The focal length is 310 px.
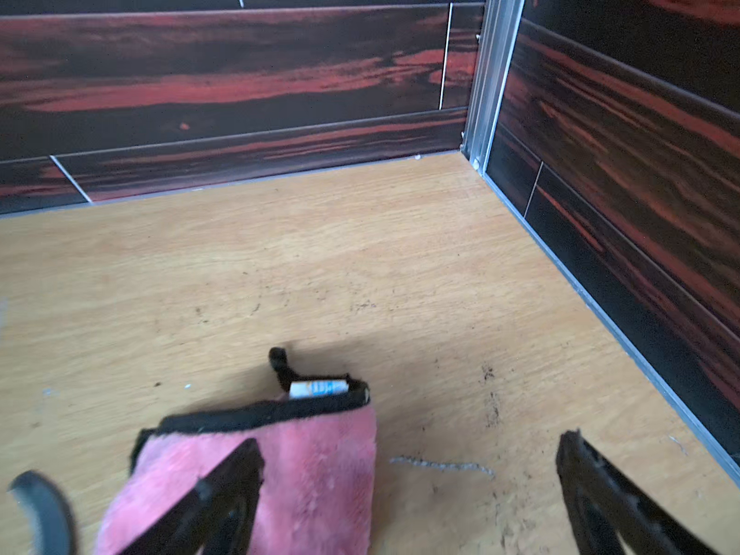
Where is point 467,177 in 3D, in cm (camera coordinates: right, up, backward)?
(13.1, 12.3, -39.8)

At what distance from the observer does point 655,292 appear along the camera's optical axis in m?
0.245

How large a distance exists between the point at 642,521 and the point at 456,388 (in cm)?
16.8

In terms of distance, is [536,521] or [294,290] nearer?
[536,521]

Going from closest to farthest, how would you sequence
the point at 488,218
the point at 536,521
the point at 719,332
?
1. the point at 536,521
2. the point at 719,332
3. the point at 488,218

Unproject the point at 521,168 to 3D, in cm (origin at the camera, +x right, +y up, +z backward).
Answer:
(19.8, 13.3, -38.6)

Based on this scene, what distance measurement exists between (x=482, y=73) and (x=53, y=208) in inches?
22.00

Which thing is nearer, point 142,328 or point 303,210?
point 142,328

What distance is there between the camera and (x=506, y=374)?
22.6 cm

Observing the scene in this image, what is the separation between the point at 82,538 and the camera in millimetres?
185

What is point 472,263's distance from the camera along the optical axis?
0.301m

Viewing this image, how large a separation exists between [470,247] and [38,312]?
38.6cm

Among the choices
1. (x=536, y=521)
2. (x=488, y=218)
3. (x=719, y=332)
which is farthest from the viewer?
(x=488, y=218)

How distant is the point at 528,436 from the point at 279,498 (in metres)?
0.157

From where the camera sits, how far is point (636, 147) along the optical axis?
242 mm

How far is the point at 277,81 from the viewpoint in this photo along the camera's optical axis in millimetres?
377

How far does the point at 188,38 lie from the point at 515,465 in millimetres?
462

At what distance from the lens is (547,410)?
0.681 feet

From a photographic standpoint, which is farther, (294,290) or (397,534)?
(294,290)

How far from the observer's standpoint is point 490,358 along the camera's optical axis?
23.5 cm

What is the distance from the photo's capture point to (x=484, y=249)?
313 millimetres

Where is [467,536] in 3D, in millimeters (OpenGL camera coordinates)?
(55, -134, -169)

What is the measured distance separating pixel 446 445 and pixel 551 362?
10.6cm
